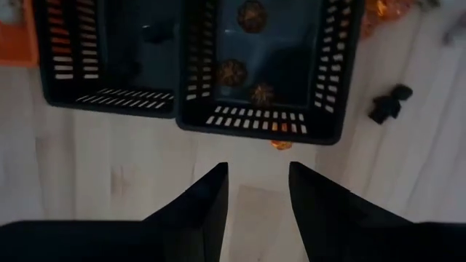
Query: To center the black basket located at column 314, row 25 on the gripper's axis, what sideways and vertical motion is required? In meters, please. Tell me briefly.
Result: Adjust 0.053m to the right and 0.070m up.
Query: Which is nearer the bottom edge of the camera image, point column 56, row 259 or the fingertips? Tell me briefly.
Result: Point column 56, row 259 is closer to the bottom edge than the fingertips.
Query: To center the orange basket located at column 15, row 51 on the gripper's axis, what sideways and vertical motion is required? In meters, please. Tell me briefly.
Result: Adjust 0.182m to the left and 0.051m up.
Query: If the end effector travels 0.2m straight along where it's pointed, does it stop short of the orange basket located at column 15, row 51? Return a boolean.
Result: false
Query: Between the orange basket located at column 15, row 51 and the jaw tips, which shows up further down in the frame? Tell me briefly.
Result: In the frame, the jaw tips appear further down.
